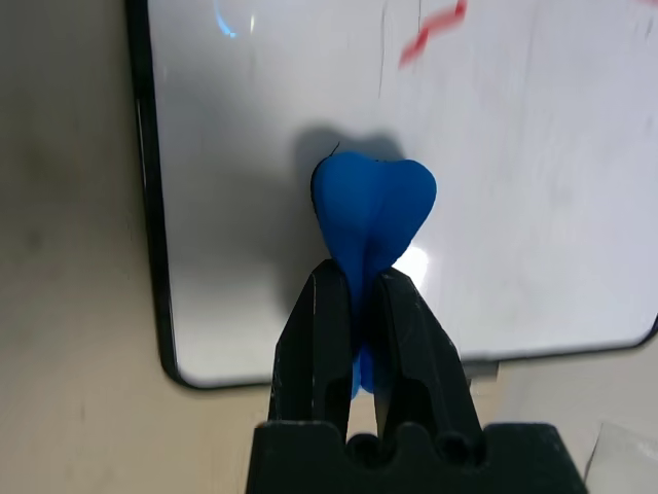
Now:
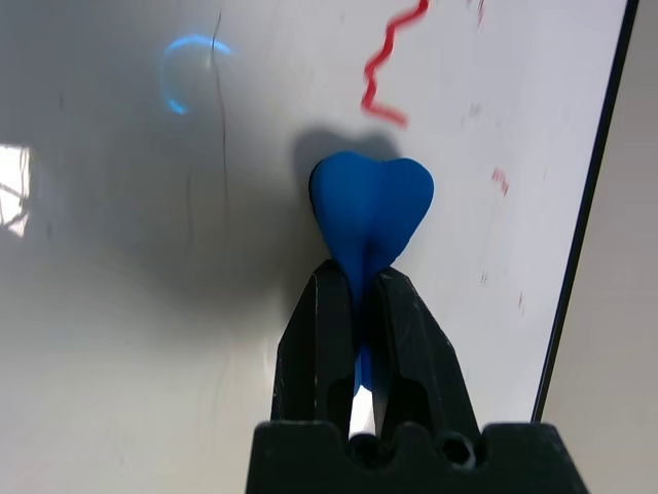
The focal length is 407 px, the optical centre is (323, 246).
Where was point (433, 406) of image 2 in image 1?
on the gripper
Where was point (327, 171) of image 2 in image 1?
on the gripper
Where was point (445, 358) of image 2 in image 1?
on the gripper
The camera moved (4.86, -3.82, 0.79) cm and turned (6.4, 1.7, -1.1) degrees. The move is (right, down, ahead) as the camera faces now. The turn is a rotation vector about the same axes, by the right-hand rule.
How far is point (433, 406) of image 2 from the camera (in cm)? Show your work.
Match in image 1: it moves with the camera, so can't triangulate
Depth by eye ≈ 7.2 cm
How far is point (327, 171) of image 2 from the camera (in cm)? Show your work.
Match in image 1: it moves with the camera, so can't triangulate
Depth by eye ≈ 11.6 cm
